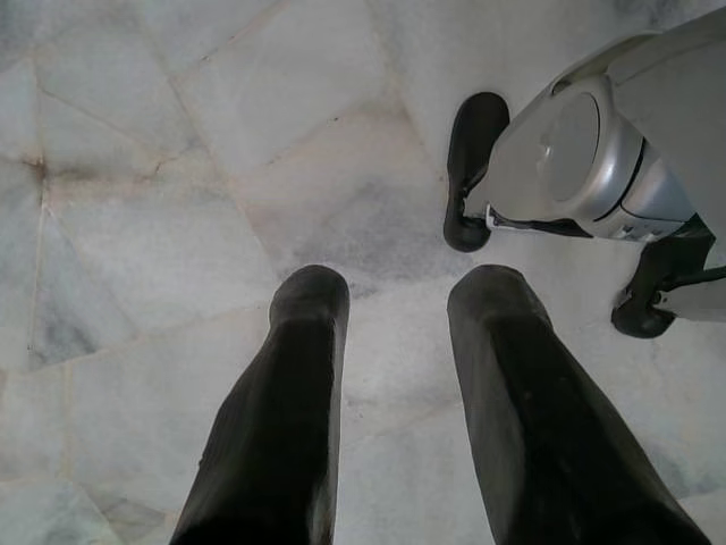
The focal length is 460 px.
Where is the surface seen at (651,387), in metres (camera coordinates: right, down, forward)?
(0.391, 0.153, 0.605)

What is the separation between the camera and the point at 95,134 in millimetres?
561

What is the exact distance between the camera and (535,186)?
0.857ft

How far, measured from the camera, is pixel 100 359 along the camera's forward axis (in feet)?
2.094

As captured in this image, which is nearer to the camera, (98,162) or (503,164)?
(503,164)

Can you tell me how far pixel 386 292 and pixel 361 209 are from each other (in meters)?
0.112

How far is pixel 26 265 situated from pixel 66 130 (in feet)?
0.654

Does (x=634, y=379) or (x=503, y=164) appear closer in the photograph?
(x=503, y=164)

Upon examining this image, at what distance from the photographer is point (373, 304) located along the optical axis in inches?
23.42

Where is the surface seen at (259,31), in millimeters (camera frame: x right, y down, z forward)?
(-121, -285, 525)

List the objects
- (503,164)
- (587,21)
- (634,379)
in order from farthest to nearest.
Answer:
(634,379), (587,21), (503,164)

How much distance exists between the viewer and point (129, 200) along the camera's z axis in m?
0.579

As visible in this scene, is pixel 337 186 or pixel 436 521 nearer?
pixel 337 186

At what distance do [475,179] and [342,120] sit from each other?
0.176 meters

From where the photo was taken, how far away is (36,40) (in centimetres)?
53.6

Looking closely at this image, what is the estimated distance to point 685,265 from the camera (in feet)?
1.754

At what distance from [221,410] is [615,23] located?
1.996ft

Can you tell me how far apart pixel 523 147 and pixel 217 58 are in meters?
0.414

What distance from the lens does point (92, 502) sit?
70.0 cm

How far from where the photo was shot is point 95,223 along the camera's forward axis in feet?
1.930

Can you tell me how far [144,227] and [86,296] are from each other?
139mm

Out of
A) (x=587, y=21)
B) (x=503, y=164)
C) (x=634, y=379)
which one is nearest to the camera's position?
(x=503, y=164)

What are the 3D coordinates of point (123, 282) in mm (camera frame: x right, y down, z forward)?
(-324, 10, 609)
